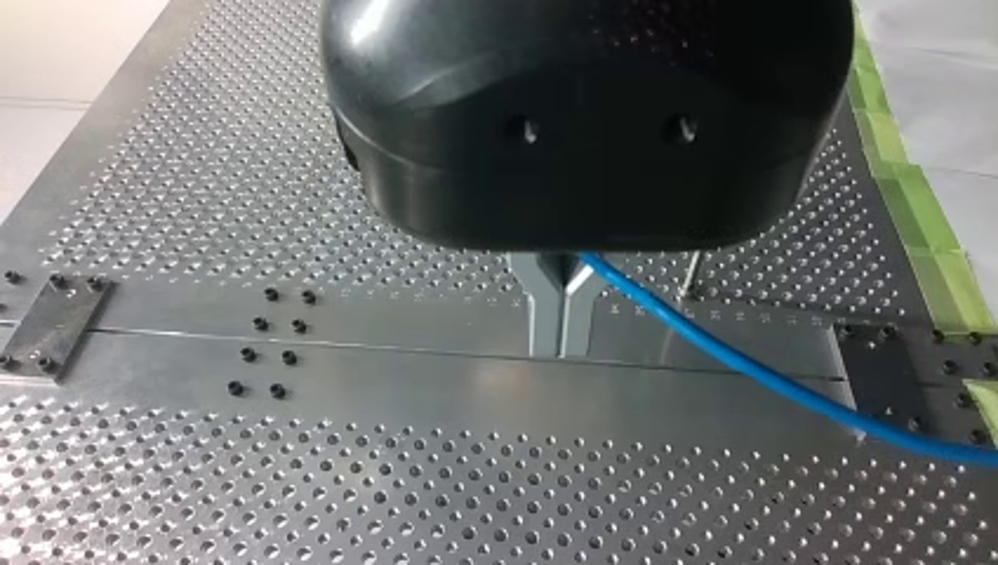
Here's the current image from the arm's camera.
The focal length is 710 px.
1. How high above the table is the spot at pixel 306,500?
roughly 0.0 centimetres
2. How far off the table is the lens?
roughly 43.9 centimetres
